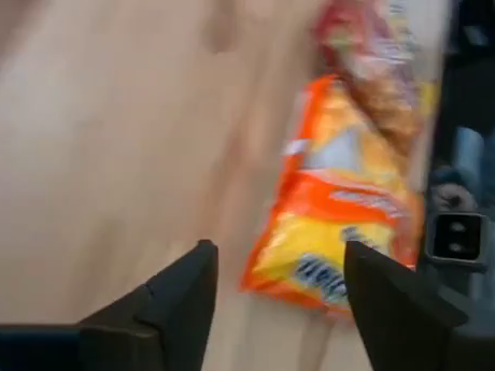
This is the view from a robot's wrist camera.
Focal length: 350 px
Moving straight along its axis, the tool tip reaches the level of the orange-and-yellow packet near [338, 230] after 4.9 centimetres.
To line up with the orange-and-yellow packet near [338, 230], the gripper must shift right.
